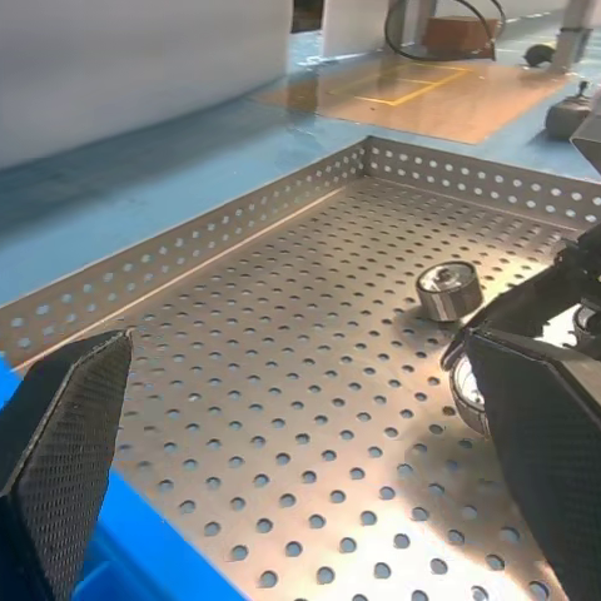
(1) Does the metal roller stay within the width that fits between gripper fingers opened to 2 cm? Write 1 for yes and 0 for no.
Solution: 0
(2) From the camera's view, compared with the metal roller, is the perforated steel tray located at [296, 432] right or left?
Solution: left
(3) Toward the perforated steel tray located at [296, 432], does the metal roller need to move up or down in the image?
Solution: down
